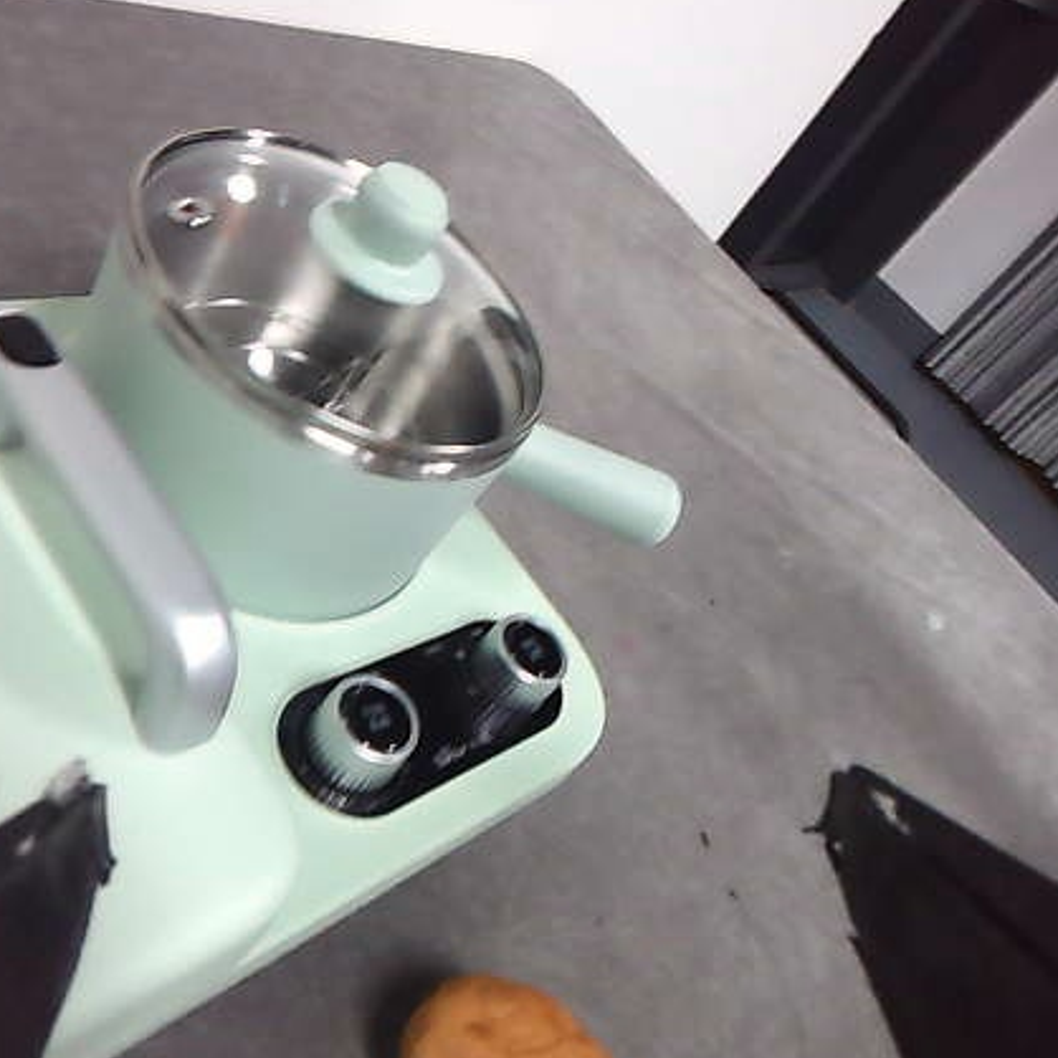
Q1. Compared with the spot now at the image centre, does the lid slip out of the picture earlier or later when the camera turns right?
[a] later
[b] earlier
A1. b

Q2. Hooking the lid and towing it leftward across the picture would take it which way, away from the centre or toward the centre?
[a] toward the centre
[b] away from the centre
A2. b

